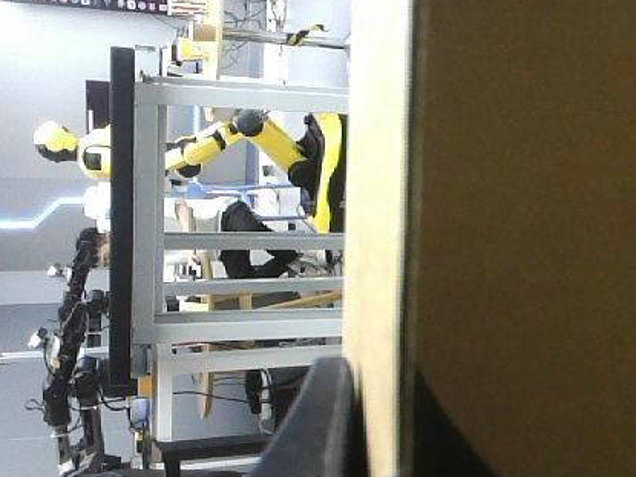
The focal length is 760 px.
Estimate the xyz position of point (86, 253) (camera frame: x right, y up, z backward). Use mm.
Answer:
(-906, -58, -3044)

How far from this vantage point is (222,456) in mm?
1839

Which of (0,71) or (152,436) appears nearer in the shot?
(152,436)

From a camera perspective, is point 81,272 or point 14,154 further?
point 14,154

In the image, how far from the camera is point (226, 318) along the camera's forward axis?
2.294 meters

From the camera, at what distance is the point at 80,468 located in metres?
2.415

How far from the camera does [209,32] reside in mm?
3575

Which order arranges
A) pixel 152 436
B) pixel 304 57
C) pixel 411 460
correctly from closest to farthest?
1. pixel 411 460
2. pixel 152 436
3. pixel 304 57

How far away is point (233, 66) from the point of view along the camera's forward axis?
5490mm

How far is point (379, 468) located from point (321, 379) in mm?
19

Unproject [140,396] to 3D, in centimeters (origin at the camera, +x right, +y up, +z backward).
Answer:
(-52.0, -46.3, -228.4)

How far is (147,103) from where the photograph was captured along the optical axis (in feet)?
6.651

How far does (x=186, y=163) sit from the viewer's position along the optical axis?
3.551m

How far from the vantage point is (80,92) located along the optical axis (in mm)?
5556

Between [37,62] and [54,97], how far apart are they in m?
0.262

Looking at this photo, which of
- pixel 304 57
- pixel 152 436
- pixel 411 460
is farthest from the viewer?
pixel 304 57

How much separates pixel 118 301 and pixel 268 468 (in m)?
2.055

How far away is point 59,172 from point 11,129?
1.415 feet

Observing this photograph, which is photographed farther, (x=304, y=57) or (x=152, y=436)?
(x=304, y=57)

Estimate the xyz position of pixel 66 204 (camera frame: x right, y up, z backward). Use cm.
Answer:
(-186.4, 25.5, -576.8)

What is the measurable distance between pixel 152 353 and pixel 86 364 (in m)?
0.252

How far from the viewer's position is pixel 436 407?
0.098m

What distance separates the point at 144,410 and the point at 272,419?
46.7 centimetres
